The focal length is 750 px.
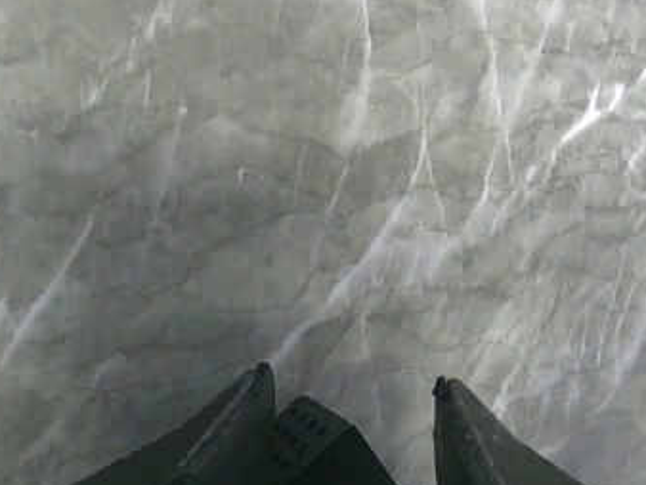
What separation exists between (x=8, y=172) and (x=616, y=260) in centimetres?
15.3

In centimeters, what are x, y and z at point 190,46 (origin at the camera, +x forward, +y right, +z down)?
(15.5, -2.6, -3.9)

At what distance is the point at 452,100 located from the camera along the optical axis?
18.0 centimetres

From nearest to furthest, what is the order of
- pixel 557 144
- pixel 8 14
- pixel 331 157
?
pixel 8 14
pixel 331 157
pixel 557 144

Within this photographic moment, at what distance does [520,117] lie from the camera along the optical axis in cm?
18.8

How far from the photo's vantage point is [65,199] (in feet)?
0.480

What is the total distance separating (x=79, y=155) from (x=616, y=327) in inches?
5.81

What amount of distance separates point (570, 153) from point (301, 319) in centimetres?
8.6

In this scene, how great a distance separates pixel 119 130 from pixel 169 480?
8.1cm

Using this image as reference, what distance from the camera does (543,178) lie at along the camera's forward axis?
192mm

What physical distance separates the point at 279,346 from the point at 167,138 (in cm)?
5.0

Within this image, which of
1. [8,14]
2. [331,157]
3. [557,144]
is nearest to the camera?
[8,14]

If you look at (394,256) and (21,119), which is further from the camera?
(394,256)

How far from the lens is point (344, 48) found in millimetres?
168

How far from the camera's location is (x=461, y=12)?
18.0 centimetres

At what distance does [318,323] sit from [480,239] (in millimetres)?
48

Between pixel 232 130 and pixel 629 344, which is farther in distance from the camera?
pixel 629 344

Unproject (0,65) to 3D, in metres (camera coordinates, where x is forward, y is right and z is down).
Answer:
(0.141, -0.057, -0.031)

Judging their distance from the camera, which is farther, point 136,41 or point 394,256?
point 394,256

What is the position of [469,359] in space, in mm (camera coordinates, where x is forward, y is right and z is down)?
(185, 37, 30)

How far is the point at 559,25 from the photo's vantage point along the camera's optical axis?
19.1cm

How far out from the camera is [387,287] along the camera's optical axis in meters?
0.175

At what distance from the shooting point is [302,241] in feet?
0.544
